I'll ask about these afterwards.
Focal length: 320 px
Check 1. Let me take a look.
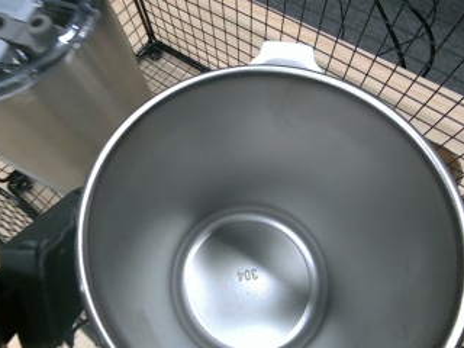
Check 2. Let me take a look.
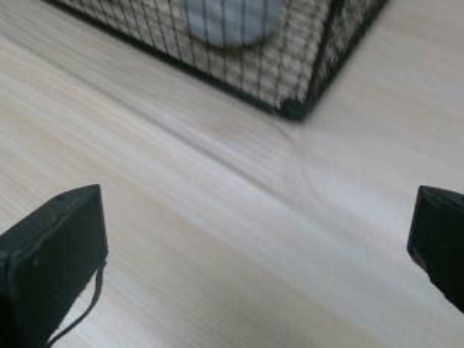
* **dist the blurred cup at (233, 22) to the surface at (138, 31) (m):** 0.09
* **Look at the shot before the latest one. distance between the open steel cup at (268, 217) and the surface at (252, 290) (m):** 0.03
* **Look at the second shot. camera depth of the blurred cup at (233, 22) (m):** 0.23
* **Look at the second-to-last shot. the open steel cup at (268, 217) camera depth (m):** 0.12
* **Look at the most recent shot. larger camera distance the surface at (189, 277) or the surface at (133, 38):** surface at (133, 38)
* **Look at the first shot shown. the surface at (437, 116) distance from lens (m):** 0.29
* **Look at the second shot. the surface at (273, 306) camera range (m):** 0.16
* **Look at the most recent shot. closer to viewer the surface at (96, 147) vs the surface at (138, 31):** surface at (96, 147)
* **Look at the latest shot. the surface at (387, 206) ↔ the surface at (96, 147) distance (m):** 0.19
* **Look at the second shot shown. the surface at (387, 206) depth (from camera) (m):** 0.19
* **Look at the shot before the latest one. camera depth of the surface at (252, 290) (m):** 0.11
